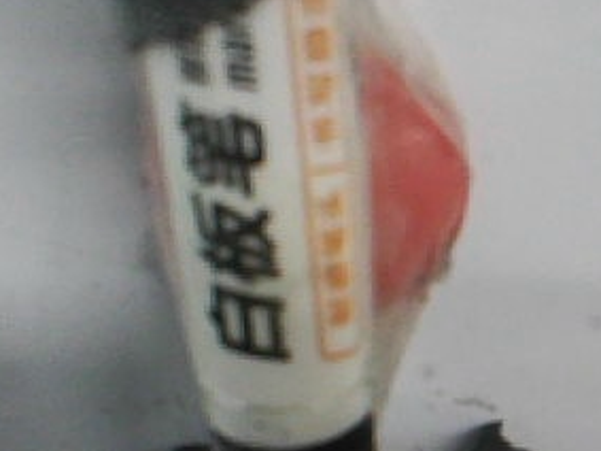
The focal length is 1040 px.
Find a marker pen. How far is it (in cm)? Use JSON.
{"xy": [262, 169], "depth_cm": 7.8}
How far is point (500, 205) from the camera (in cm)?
10.4
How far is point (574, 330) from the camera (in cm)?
11.2
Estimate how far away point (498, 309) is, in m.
0.110
